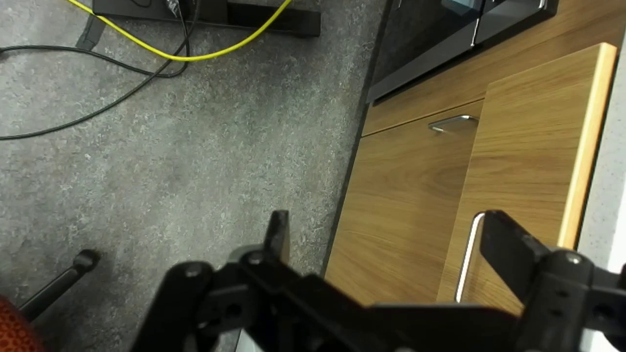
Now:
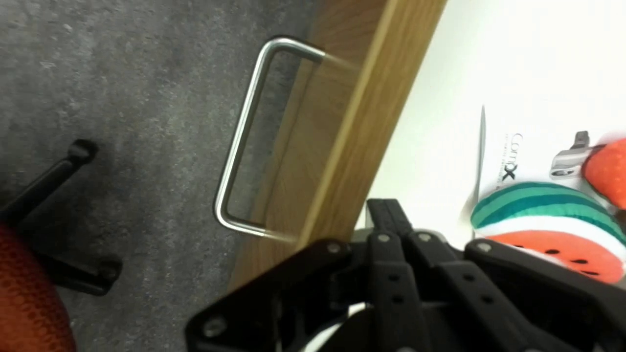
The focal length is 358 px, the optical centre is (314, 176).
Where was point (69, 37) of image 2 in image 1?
[87, 164]
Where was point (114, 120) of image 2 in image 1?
[118, 230]
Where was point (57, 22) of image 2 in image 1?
[80, 153]
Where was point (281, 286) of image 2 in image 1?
on the gripper
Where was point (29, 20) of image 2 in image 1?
[56, 153]
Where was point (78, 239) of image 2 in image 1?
[70, 351]
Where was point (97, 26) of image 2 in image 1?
[112, 153]
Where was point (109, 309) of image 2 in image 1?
out of view
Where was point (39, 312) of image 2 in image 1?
out of view
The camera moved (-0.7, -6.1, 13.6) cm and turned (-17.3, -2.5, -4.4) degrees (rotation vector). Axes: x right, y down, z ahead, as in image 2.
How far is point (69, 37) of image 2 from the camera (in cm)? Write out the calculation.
Match in image 1: (87, 164)
Lens distortion: small
Without the rotation = (87, 164) rotated by (17.3, 2.5, 4.4) degrees = (100, 35)
Disparity in x = 100 − 69 = 31 px
Pixels from centre = 100 − 314 = -214 px
Depth = (focal length × move right − pixels from centre × move ahead) ÷ disparity = (358 × (-0.7) − (-214) × 13.6) ÷ 31 = (-250.6 − (-2910.4)) ÷ 31 = 2659.8 ÷ 31 = 85.8 cm
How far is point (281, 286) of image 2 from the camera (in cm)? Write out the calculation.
Match in image 1: it moves with the camera, so can't triangulate
Estimated depth ≈ 10.1 cm
